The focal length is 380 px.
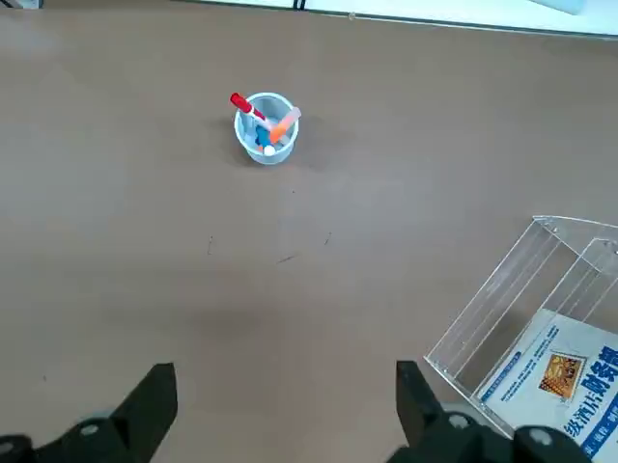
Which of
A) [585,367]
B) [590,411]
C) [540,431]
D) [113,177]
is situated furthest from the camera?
[113,177]

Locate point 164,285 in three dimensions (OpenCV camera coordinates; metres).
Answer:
(-0.242, 0.086, 0.619)

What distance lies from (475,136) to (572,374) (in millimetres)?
388

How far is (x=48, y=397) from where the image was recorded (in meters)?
0.612

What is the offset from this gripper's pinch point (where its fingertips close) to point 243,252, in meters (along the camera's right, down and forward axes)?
(-0.102, -0.023, 0.469)

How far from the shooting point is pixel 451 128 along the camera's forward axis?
63.7cm

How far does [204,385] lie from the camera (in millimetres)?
624

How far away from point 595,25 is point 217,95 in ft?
2.161

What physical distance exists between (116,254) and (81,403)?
256 millimetres

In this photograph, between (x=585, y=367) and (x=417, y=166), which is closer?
(x=585, y=367)

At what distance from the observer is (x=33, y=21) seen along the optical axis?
1.992 ft

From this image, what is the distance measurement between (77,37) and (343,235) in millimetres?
547

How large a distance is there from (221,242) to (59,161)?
0.977 feet

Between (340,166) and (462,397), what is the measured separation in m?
0.450

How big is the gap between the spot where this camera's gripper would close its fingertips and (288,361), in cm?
50.2

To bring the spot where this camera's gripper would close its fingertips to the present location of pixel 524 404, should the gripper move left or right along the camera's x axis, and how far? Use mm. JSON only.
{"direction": "right", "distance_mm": 291}

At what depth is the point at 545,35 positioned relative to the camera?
642 millimetres

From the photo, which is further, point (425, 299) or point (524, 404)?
point (425, 299)

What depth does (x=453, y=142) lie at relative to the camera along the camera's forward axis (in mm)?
638

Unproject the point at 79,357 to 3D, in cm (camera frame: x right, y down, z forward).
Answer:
(-38.2, 20.6, 61.4)

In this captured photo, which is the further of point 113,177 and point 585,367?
point 113,177

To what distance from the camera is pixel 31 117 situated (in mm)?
608

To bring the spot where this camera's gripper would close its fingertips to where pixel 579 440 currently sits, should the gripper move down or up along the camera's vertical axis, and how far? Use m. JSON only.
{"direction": "down", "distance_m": 0.178}

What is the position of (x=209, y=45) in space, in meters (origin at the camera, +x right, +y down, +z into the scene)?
(-0.169, -0.313, 0.619)

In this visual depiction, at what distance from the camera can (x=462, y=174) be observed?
25.14 inches

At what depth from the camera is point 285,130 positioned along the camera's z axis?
539mm

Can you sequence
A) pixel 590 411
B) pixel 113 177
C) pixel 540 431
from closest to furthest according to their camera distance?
pixel 540 431 → pixel 590 411 → pixel 113 177
